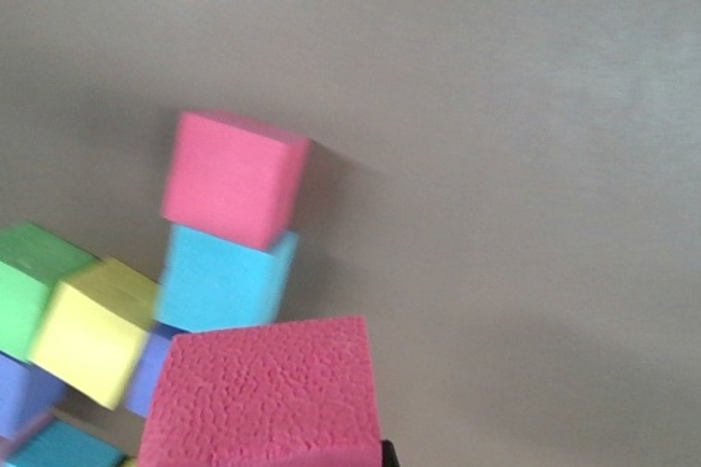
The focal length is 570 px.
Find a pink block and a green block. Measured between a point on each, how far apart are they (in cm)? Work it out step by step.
Pink block: at (262, 445), depth ~ 13.2 cm
Green block: at (9, 268), depth ~ 34.5 cm
Difference across the image ~ 17.5 cm
Depth difference = 34.5 - 13.2 = 21.3 cm
Straight-line distance = sqrt(difference across the image**2 + depth difference**2) = sqrt(17.5**2 + 21.3**2) = 27.6 cm
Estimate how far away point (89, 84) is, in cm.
36.5
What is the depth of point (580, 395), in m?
0.35
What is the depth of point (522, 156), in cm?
32.6
